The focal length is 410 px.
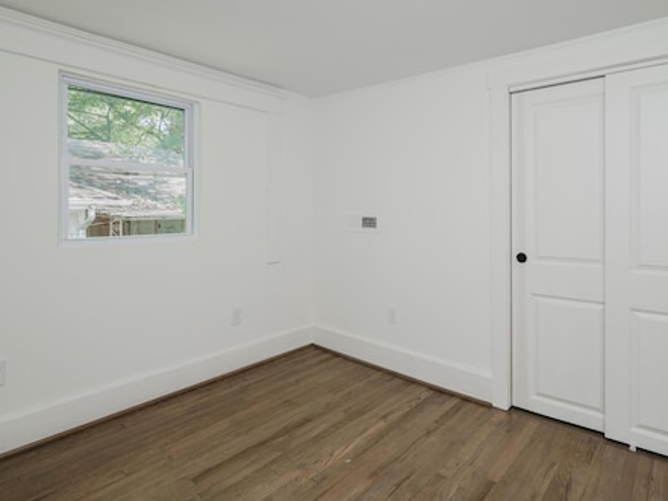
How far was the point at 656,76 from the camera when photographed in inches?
84.2

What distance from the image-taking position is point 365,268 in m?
3.68

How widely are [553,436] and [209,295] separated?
2580 mm

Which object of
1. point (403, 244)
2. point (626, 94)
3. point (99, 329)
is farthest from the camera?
point (403, 244)

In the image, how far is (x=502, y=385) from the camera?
2.79 m

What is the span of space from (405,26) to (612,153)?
4.62 ft

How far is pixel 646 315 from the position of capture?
7.39ft

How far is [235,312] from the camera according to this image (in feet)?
11.5

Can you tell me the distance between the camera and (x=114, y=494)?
2.08m

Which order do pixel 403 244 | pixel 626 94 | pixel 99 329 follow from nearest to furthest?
pixel 626 94
pixel 99 329
pixel 403 244

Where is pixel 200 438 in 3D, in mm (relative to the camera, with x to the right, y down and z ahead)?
(-783, 1115, 2552)

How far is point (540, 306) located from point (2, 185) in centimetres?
330

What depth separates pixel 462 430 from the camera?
8.36 feet

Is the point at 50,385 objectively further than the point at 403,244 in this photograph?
No

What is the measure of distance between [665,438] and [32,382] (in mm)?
3590

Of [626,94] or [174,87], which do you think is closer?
[626,94]

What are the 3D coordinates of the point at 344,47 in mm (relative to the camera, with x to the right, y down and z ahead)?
(78, -1330, 2668)

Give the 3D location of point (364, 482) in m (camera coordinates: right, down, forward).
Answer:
(0.16, 1.16, 2.10)

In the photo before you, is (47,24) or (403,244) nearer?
(47,24)

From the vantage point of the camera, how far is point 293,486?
6.85 ft

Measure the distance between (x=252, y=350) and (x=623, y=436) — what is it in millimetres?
2701

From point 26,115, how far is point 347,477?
266 cm

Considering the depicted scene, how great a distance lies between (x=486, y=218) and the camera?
284cm
